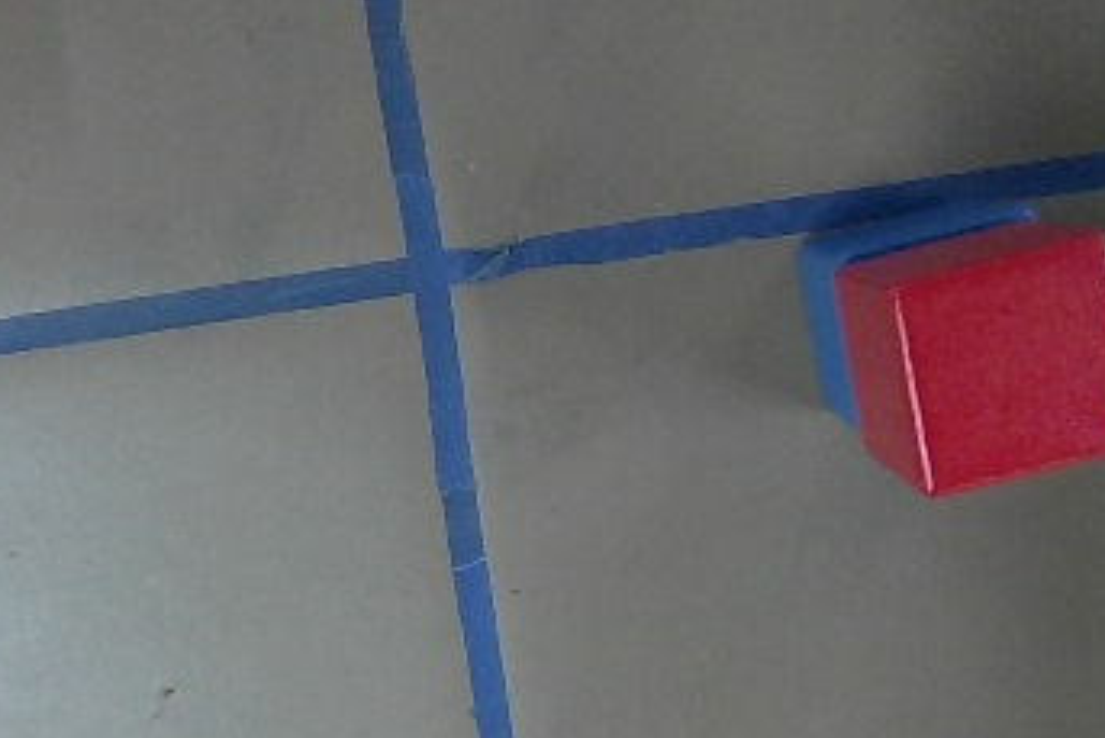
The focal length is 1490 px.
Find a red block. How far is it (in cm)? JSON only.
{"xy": [984, 336], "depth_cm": 32.6}
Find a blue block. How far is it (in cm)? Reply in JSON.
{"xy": [829, 249], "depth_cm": 38.0}
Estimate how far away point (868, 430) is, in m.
0.376
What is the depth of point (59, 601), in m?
0.432
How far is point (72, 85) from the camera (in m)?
0.397
